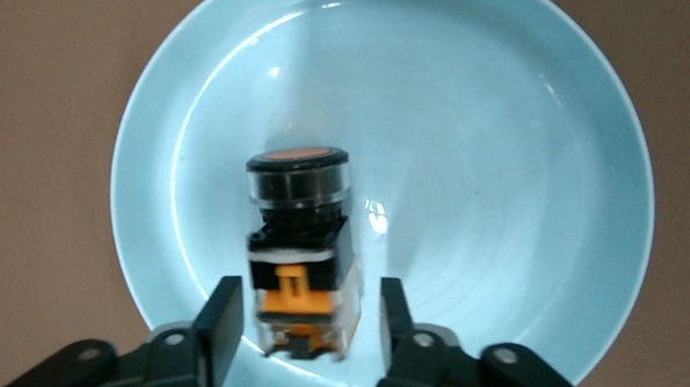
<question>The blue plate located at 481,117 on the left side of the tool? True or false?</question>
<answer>False.</answer>
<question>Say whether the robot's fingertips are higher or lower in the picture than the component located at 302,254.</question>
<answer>Lower.</answer>
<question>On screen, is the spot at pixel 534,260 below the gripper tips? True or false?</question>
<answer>False.</answer>
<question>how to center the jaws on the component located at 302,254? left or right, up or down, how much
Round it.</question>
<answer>Left 0 cm, then up 3 cm.</answer>
